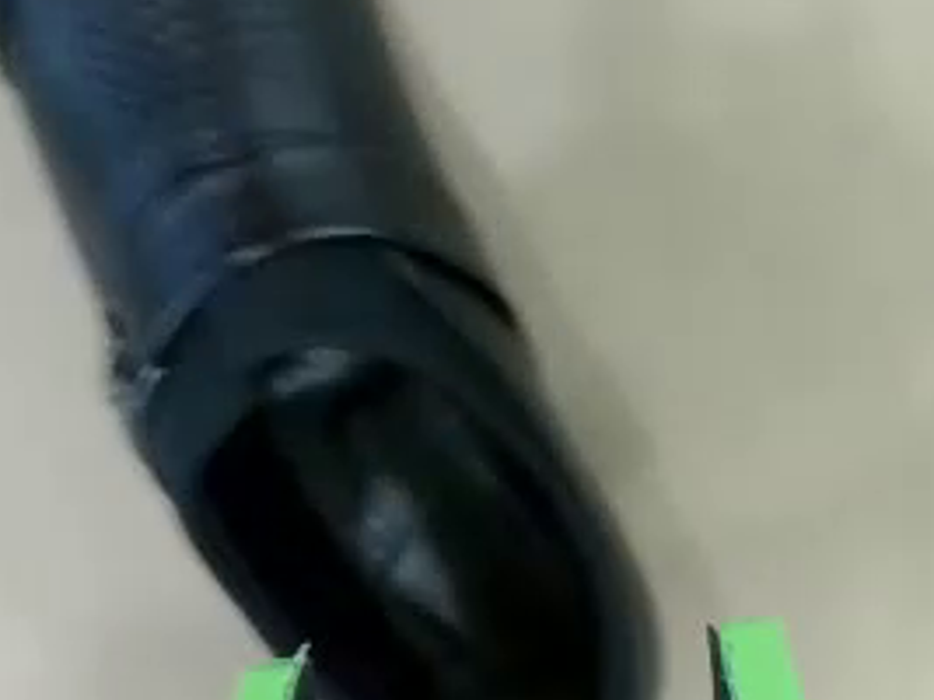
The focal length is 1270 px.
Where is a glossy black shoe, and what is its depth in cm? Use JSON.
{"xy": [330, 397], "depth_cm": 21.3}
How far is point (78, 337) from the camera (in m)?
0.307
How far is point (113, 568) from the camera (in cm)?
32.1
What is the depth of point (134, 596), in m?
0.323
